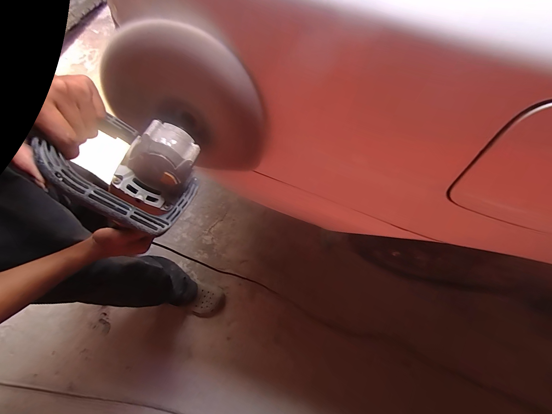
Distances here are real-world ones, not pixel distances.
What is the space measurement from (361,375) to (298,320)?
0.934 feet

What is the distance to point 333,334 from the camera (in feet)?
3.067

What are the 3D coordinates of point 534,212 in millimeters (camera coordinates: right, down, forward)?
(388, 8, 368)

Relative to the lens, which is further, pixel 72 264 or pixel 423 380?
pixel 423 380

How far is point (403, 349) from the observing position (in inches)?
34.80

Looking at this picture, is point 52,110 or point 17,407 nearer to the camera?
point 52,110

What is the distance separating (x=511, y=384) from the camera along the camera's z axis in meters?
0.810

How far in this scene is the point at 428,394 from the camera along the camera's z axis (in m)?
0.832

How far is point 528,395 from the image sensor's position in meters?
0.793

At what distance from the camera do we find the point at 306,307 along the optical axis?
984 millimetres

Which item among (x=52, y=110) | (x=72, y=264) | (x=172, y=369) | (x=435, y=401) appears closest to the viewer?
(x=52, y=110)

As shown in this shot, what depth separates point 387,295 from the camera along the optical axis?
95.8cm

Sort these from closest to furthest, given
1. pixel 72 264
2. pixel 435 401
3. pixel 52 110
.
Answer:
pixel 52 110 < pixel 72 264 < pixel 435 401

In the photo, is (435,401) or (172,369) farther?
(172,369)

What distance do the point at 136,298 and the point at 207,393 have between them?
0.488 m

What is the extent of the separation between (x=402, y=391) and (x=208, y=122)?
3.451 feet

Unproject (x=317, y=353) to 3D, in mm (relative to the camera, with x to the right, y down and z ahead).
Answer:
(159, 553, 927)

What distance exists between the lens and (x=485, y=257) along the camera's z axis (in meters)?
0.598

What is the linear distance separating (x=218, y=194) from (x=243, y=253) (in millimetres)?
316

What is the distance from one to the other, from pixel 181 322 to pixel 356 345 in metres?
0.690

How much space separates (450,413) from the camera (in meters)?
0.808

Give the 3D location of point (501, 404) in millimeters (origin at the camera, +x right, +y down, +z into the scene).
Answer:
(724, 636, 789)

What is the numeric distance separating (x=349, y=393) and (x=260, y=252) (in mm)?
611
